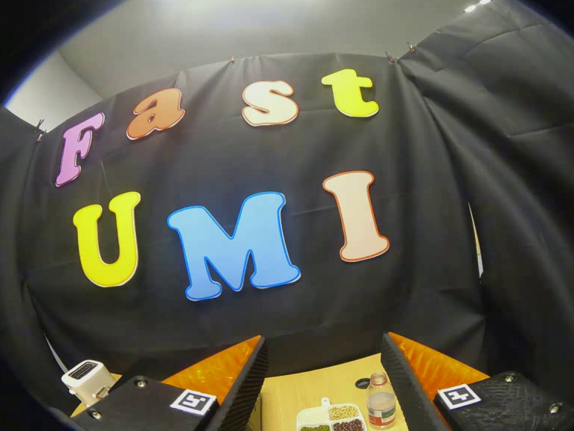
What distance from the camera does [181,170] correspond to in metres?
0.641

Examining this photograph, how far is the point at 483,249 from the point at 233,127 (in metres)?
0.891

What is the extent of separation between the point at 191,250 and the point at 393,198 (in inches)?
24.11

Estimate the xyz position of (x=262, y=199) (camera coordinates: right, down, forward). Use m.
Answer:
(-0.069, -0.049, 0.649)

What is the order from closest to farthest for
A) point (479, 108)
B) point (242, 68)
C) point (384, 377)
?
point (384, 377)
point (479, 108)
point (242, 68)

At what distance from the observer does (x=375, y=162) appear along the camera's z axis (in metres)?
0.693

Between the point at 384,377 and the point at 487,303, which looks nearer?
the point at 384,377

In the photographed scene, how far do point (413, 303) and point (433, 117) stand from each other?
731mm

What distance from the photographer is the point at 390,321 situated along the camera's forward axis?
1.999 ft

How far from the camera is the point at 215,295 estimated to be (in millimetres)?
593

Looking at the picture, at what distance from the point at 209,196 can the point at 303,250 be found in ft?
1.021

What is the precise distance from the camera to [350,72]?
0.760 m

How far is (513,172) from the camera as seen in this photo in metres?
0.431

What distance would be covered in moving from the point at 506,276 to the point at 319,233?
58.5 cm

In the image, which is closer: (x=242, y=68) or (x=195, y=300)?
(x=195, y=300)

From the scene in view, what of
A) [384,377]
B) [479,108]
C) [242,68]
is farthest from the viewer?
[242,68]

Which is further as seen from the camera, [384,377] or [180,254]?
[180,254]

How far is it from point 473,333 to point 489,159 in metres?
0.645

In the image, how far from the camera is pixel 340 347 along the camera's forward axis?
0.590m

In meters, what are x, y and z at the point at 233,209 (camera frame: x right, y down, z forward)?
(-0.147, -0.020, 0.638)

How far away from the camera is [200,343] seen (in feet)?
1.845

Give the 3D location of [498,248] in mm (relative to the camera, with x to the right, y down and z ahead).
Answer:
(605, 89, 478)

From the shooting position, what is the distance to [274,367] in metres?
0.568
